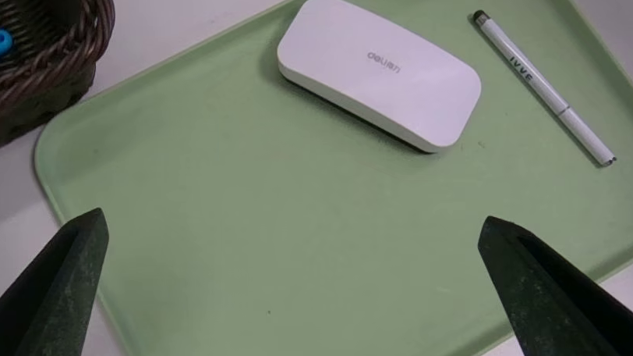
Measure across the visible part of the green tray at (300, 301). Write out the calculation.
Actual span: about 38.4 cm
Opposite edges: (114, 326), (600, 41)
Span in the image = sqrt((600 - 114)^2 + (326 - 41)^2) = 563 px
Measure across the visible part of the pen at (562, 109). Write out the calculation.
Actual span: about 13.7 cm
Opposite edges: (475, 12), (610, 163)
Span in the image = sqrt((610 - 475)^2 + (163 - 12)^2) = 203 px
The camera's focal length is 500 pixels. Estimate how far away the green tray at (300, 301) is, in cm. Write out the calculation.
Depth = focal length * actual span / span in the image = 500 * 38.4 / 563 = 34.1 cm
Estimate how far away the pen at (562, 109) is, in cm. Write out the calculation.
Depth = focal length * actual span / span in the image = 500 * 13.7 / 203 = 33.7 cm
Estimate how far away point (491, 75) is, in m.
0.349
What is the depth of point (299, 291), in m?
0.322
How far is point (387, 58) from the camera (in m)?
0.317
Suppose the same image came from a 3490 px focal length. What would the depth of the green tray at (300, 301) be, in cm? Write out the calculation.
Depth = focal length * actual span / span in the image = 3490 * 38.4 / 563 = 238.0 cm
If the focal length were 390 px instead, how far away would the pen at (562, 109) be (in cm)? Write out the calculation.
Depth = focal length * actual span / span in the image = 390 * 13.7 / 203 = 26.3 cm
